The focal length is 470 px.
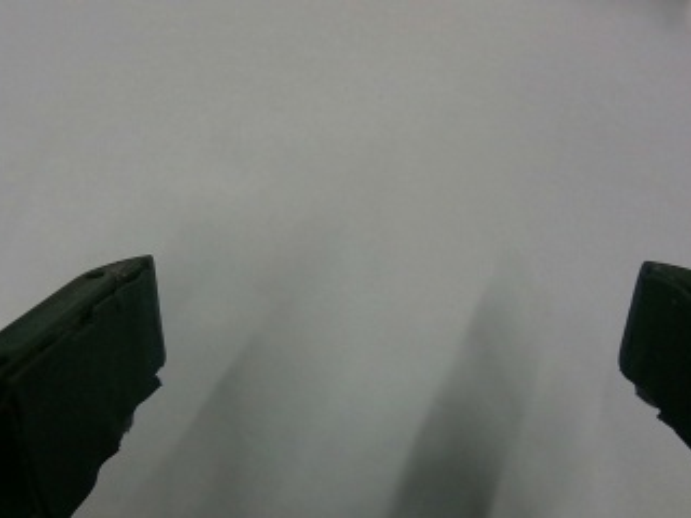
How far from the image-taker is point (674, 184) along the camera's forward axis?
0.179 m

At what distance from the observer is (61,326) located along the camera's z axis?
0.064 m

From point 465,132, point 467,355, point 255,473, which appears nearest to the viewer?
point 255,473

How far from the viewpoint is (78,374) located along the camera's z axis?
66 millimetres

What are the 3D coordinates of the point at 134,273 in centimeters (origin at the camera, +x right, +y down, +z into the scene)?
(-3.6, 0.2, 8.1)

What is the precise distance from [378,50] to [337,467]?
0.160 metres

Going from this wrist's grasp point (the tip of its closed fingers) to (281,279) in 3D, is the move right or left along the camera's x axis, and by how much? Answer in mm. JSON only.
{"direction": "left", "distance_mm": 28}

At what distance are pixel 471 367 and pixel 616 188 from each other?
0.320ft

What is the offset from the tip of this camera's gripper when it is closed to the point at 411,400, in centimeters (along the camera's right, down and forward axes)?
(0.7, 2.9, 0.8)

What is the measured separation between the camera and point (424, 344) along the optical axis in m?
0.130

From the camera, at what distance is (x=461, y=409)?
12.2cm

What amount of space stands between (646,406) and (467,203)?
7.9 cm

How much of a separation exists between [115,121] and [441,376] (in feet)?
0.426

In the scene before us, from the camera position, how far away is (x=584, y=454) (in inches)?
4.77

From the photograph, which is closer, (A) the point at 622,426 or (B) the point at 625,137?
(A) the point at 622,426

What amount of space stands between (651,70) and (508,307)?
160mm

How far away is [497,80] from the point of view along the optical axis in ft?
0.643

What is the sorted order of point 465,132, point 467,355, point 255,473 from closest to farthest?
point 255,473, point 467,355, point 465,132

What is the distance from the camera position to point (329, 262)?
0.456 ft

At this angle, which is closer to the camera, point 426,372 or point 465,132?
point 426,372

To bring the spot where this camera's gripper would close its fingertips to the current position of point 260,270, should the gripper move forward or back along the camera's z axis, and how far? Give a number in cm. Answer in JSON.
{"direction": "forward", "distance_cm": 2.1}

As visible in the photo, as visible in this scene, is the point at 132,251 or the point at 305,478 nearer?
the point at 305,478

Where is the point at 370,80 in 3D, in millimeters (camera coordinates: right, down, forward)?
(10, -70, 183)

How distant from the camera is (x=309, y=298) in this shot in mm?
132

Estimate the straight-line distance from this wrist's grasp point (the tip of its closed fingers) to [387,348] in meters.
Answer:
0.022

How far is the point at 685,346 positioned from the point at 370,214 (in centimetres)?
9.4

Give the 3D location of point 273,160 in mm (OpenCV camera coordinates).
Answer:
(-24, -32, 155)
